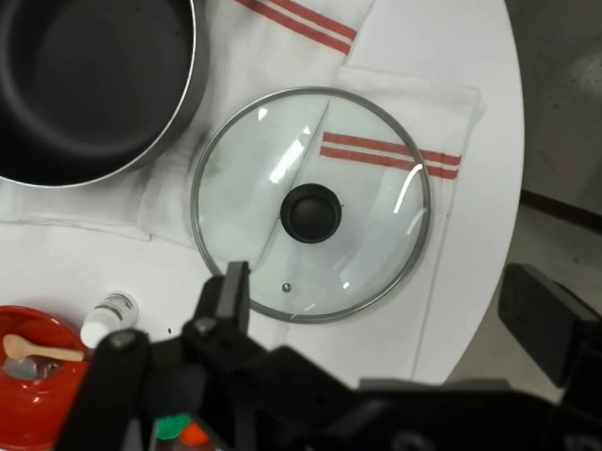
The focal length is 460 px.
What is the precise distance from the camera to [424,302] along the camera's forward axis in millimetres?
511

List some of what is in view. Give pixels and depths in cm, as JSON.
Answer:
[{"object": "lid", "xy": [311, 212], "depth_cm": 44.1}]

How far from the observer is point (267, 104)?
0.466 meters

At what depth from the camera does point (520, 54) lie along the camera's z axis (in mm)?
1206

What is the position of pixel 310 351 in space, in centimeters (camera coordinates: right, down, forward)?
(1.1, 14.4, 52.2)

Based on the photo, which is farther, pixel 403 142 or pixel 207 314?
pixel 403 142

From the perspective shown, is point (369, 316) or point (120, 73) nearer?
point (120, 73)

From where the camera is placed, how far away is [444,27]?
45.5 centimetres

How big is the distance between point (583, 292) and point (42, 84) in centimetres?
145.0

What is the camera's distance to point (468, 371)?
1407 mm

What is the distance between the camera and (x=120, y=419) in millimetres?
83

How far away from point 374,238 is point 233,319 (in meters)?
0.386

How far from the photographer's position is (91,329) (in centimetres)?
44.0

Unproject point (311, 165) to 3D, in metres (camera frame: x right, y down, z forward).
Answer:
(0.010, -0.063, 0.479)

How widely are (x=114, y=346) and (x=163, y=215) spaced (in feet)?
1.310

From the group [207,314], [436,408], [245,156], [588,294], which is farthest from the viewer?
[588,294]

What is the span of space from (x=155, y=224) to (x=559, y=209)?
37.88 inches

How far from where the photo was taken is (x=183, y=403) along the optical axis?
113 millimetres
